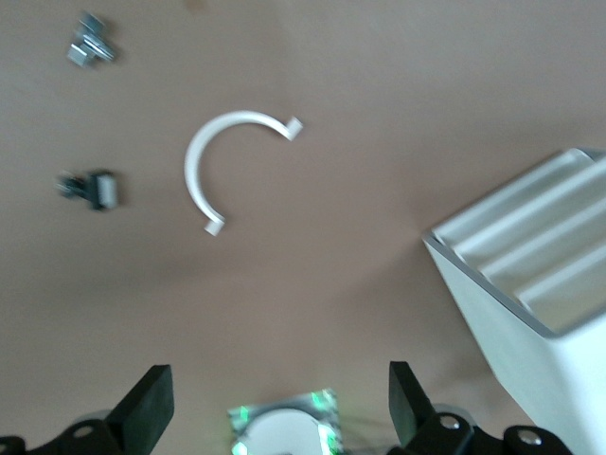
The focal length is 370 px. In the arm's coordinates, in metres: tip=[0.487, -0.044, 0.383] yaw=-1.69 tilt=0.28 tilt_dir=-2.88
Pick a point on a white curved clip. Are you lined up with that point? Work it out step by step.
White curved clip: pixel (239, 118)
Where the gripper would land: (268, 183)
Error right in the image ≈ -0.034 m
Error up in the image ≈ 0.092 m
Image right, in the arm's axes = (cos(yaw), sin(yaw)) = (cos(-1.69), sin(-1.69)) = (-0.119, -0.993)
Image up, in the arm's axes = (-sin(yaw), cos(yaw)) = (0.993, -0.119)
Move = error right · image right + error up · image up = -0.034 · (-0.119, -0.993) + 0.092 · (0.993, -0.119) = (0.095, 0.023) m
Target = tip + move = (0.487, -0.044) + (0.095, 0.023) = (0.582, -0.021) m
Length of the move = √(0.095² + 0.023²) = 0.098 m
Lined up (within 0.02 m)? 0.098 ≥ 0.02, so no
